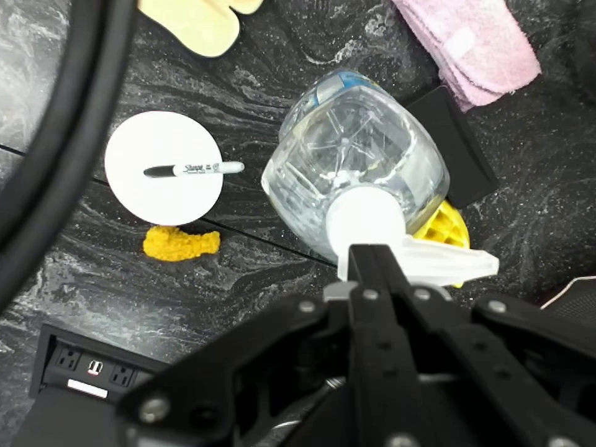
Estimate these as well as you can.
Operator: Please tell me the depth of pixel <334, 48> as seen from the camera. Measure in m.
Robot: That's 0.448 metres.
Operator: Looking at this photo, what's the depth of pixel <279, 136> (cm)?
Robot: Close to 45.1 centimetres.
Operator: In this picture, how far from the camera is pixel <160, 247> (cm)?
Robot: About 49.6 centimetres.
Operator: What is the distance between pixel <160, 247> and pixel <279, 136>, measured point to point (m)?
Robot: 0.180 metres
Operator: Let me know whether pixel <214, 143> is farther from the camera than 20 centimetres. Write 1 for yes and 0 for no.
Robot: 1
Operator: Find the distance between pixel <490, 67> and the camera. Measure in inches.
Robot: Looks like 16.9 inches.
